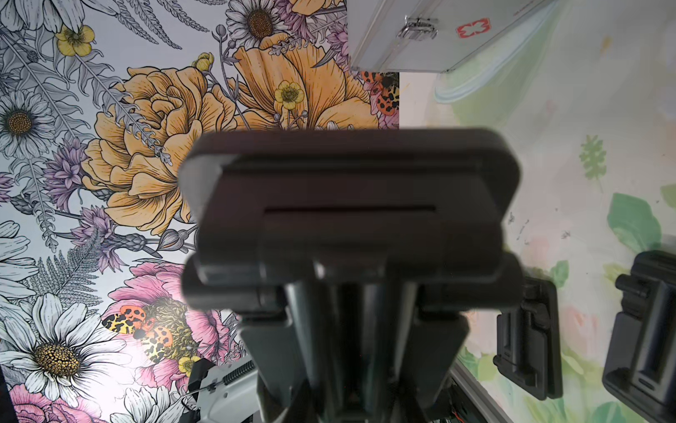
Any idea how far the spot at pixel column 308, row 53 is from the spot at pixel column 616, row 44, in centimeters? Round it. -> Around 56cm.
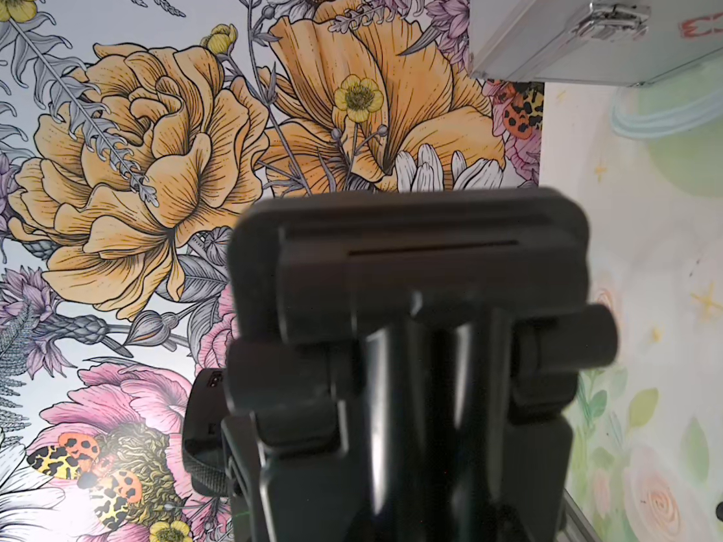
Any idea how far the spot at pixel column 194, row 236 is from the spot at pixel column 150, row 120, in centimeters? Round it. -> Around 15cm.
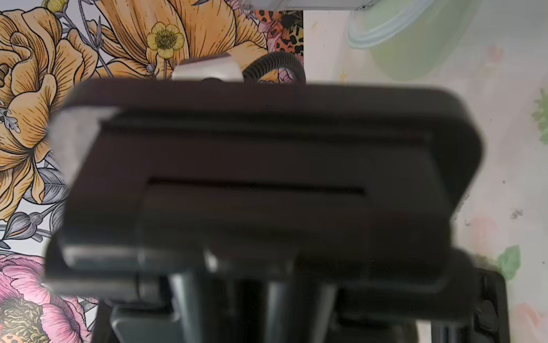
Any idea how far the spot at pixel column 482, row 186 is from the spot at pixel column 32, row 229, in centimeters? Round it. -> Around 72cm.
